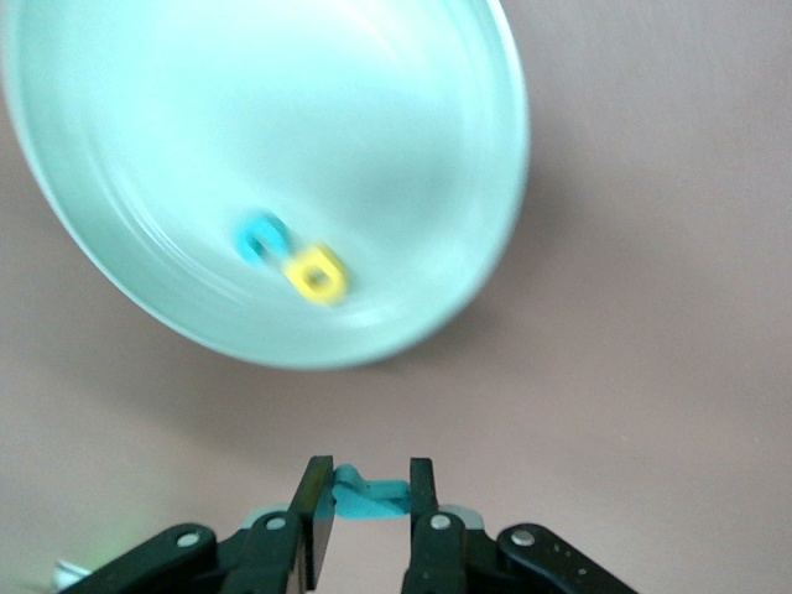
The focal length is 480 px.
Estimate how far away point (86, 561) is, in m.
0.397
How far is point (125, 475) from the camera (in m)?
0.332
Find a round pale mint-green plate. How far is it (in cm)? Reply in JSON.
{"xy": [364, 123], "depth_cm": 19.5}
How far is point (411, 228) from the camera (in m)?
0.213
